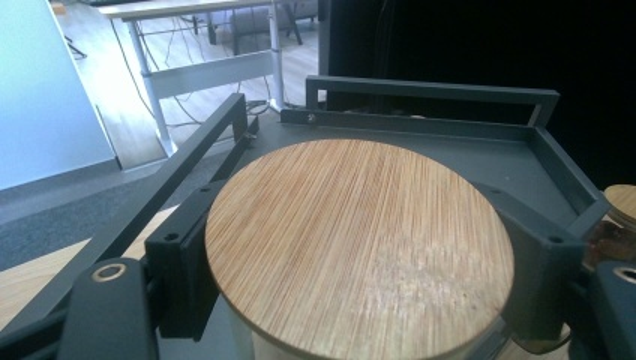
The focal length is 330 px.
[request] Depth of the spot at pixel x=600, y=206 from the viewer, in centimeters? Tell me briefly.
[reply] The camera is separated from the spot at pixel x=600, y=206 by 22.3 centimeters.
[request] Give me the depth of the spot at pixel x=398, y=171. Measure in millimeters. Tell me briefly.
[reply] From the lens, the spot at pixel x=398, y=171 is about 90 millimeters away.
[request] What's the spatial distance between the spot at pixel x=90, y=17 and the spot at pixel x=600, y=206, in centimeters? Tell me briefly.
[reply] distance from the spot at pixel x=90, y=17 to the spot at pixel x=600, y=206 is roughly 505.7 centimeters
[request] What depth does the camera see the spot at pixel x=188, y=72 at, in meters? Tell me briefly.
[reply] In this image, the depth of the spot at pixel x=188, y=72 is roughly 1.768 meters.
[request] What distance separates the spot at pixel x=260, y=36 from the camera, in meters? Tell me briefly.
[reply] The distance from the camera to the spot at pixel x=260, y=36 is 3.382 meters.
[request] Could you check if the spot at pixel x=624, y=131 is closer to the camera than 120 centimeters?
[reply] Yes.
